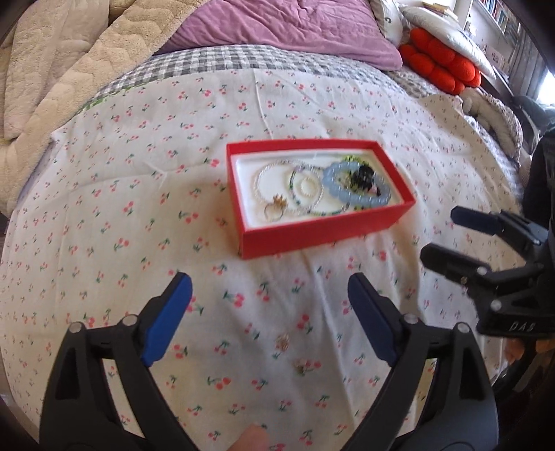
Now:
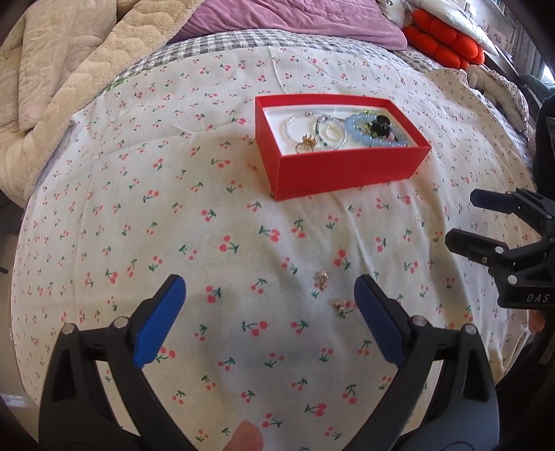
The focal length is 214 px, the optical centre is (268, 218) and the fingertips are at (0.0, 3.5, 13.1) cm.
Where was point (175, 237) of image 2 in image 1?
[144, 293]
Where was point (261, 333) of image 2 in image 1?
[224, 387]
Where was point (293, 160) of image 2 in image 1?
[257, 234]
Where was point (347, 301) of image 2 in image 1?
[307, 361]
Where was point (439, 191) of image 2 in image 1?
[419, 245]
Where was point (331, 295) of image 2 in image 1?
[292, 354]
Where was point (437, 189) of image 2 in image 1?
[417, 243]
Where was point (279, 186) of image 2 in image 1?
[245, 251]
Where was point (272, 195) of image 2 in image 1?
[240, 253]
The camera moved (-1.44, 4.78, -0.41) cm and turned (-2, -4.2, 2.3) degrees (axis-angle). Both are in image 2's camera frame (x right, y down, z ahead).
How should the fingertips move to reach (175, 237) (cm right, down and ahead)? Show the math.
Same point in image 1: (144, 293)
Lens distortion: too large to triangulate
Estimated depth: about 16.6 cm
Right of the camera: about -7.8 cm
Down from the camera: about 1.5 cm
Offset = (right, down, depth) - fingertips = (-7.8, 1.5, 16.6) - (0.0, 3.5, 13.1) = (-7.8, -2.0, 3.5) cm
Between the fingers? no
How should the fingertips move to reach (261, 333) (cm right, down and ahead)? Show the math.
Same point in image 1: (224, 387)
Lens distortion: too large to triangulate
Estimated depth: about 13.9 cm
Right of the camera: about -0.6 cm
Down from the camera: about 8.3 cm
Offset = (right, down, depth) - fingertips = (-0.6, 8.3, 13.9) - (0.0, 3.5, 13.1) = (-0.6, 4.8, 0.8) cm
Between the fingers? no
